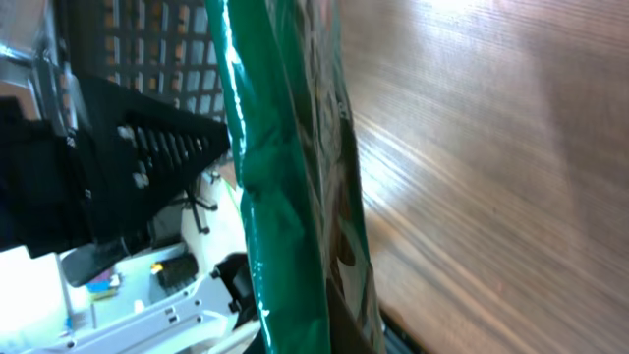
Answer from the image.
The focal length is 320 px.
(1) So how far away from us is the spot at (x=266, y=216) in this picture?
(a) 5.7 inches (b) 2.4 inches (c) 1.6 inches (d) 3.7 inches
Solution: b
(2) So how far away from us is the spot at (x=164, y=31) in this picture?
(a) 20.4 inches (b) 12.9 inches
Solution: b
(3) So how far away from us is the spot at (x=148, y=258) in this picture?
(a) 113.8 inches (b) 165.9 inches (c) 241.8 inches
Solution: a
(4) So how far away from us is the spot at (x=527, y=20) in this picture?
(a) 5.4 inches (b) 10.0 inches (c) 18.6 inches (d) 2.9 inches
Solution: b
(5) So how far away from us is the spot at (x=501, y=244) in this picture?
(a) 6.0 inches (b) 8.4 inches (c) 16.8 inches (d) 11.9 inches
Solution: d
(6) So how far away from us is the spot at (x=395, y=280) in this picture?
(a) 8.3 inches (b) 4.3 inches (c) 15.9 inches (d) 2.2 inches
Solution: c
